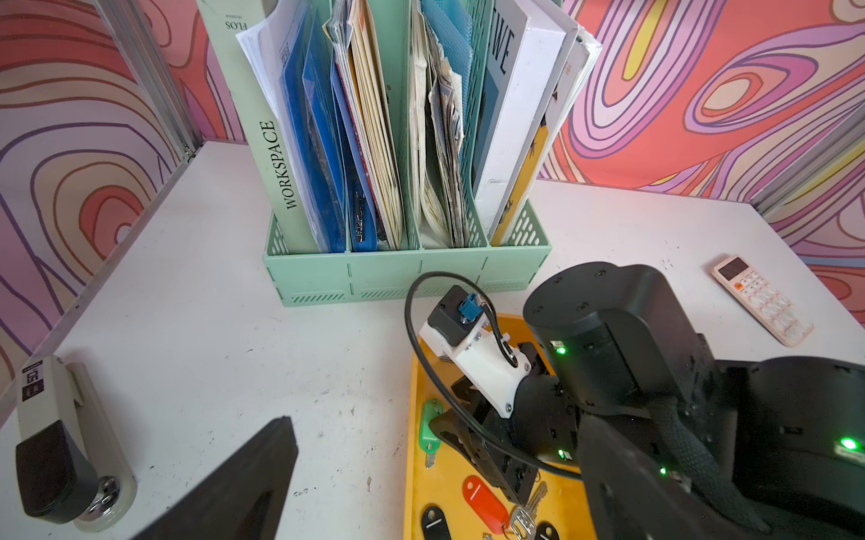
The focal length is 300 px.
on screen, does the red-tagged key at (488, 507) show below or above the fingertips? below
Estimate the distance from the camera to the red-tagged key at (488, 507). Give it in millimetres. 281 millimetres
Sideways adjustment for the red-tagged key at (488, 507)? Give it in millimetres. right 50 millimetres
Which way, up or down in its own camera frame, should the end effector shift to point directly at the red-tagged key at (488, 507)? down
